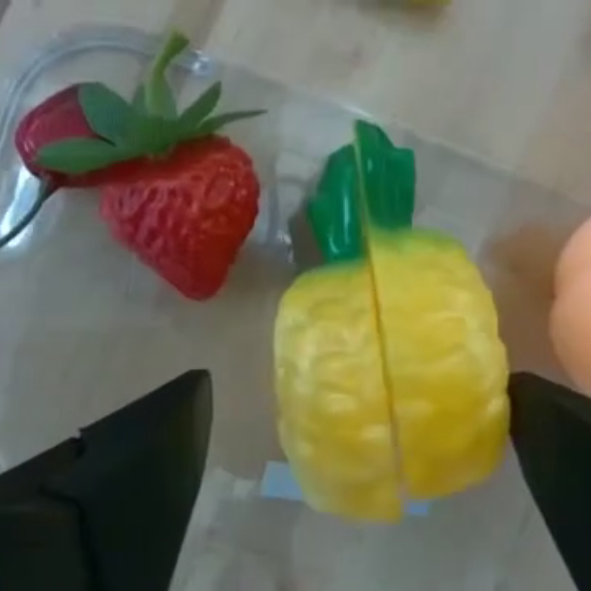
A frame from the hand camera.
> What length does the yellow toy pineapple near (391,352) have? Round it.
It's about 3 in long.
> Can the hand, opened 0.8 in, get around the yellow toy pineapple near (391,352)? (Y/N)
N
